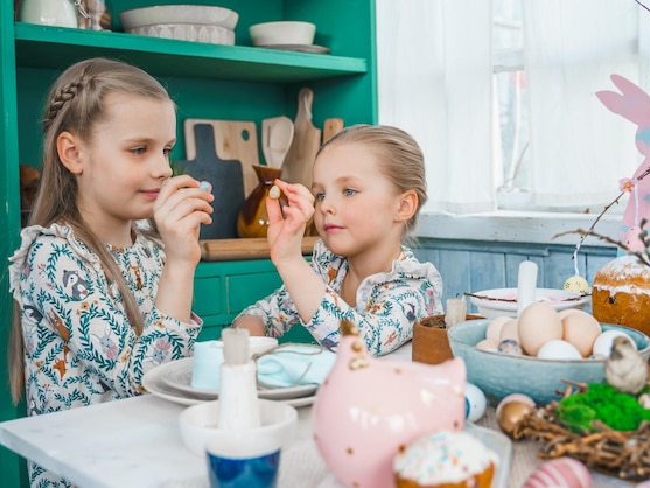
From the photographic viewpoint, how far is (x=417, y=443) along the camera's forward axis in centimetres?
60

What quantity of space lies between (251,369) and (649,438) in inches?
14.0

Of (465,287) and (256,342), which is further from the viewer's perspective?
(465,287)

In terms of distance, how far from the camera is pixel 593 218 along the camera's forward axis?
2.39 metres

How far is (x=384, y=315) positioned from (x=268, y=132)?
1620 millimetres

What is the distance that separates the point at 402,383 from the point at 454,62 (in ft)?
7.24

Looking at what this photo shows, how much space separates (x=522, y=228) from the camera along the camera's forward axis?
2588mm

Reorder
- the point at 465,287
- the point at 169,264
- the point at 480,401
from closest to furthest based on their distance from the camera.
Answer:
1. the point at 480,401
2. the point at 169,264
3. the point at 465,287

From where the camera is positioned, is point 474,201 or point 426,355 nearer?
point 426,355

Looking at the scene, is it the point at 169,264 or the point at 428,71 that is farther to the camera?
the point at 428,71

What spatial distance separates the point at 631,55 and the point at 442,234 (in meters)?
0.88

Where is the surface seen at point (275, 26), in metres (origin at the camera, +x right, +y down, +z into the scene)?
(-0.16, -0.72, 2.67)

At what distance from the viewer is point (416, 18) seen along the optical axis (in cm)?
278

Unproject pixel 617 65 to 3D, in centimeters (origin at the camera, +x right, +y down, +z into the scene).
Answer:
(83, -50, 229)

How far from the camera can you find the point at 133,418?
0.98 meters

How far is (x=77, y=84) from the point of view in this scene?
64.7 inches

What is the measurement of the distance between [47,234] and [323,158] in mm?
577

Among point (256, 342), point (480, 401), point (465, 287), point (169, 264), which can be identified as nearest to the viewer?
point (480, 401)

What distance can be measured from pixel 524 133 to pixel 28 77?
1.64m

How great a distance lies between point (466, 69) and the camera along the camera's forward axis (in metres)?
2.66

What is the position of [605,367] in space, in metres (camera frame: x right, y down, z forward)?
(0.27, 0.12, 0.79)

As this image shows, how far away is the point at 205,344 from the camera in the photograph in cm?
101

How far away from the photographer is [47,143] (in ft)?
5.50
